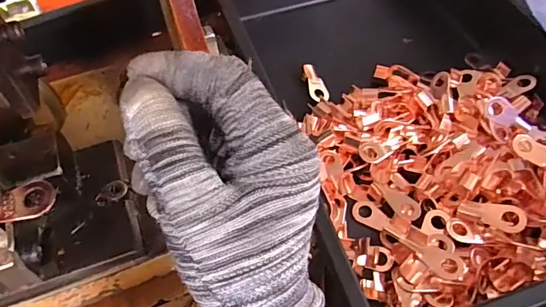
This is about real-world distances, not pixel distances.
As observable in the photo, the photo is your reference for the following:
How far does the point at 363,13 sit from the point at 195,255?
432 millimetres

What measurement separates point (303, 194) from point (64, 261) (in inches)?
5.50

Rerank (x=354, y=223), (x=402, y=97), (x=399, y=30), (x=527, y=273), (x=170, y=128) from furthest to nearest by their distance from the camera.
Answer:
(x=399, y=30) → (x=402, y=97) → (x=354, y=223) → (x=527, y=273) → (x=170, y=128)

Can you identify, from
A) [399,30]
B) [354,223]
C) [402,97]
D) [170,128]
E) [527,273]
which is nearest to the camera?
[170,128]

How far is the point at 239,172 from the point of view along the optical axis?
0.565 ft

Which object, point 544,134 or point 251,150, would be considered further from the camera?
point 544,134

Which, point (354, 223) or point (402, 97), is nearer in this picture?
point (354, 223)

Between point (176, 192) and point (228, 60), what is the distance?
5.5 centimetres

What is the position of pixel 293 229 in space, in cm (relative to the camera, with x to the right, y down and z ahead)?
(0.8, 2.9, 17.1)

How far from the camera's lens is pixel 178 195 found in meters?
0.163

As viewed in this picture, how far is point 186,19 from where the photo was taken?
302 millimetres

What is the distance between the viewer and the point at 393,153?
0.362 metres

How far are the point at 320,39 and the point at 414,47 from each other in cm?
10.8

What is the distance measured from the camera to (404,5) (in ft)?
1.660

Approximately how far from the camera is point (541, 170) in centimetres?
34.3

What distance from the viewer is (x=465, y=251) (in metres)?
0.306

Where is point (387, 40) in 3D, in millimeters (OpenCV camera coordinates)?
(129, -128, 512)

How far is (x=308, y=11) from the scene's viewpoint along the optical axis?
1.759 ft

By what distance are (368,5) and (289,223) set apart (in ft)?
1.374

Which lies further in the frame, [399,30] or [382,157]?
[399,30]

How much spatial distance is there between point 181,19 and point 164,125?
0.158 m

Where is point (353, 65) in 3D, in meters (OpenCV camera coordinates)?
(0.093, -0.101, 0.520)

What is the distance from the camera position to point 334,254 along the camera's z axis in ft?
0.861
